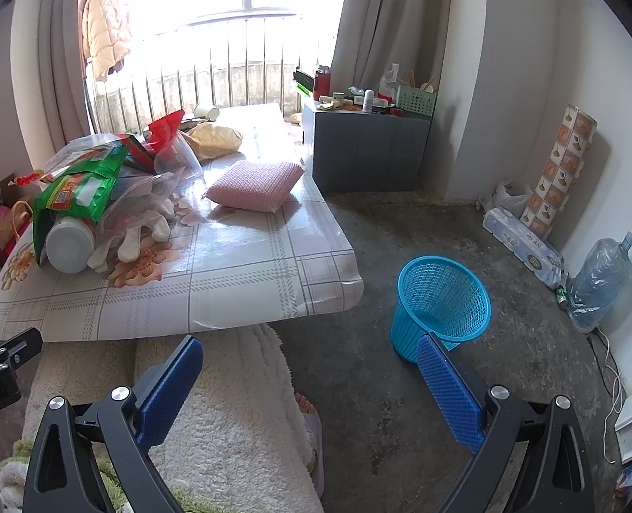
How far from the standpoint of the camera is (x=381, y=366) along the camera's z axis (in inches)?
25.90

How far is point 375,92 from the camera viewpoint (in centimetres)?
117.9

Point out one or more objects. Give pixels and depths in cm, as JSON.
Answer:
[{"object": "blue basket", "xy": [439, 299], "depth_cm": 72.1}]

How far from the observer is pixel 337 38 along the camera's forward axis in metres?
0.958

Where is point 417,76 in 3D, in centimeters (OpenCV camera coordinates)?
(55.1, -97.1, 111.1)

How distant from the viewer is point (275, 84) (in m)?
1.930

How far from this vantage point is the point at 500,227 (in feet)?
3.514

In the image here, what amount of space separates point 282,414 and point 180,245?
20.9 centimetres

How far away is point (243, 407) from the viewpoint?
0.198m

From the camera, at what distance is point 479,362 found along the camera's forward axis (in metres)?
0.658

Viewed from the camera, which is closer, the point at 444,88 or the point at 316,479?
the point at 316,479

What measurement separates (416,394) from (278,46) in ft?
7.987

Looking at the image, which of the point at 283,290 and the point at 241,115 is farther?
the point at 241,115

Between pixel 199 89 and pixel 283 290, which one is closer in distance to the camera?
pixel 283 290

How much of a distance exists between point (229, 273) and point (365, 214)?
98.0 centimetres

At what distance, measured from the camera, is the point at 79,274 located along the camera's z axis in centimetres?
22.6

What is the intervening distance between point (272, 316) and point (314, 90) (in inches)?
50.08

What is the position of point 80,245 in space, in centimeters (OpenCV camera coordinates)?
(-26.5, -1.5, 21.2)
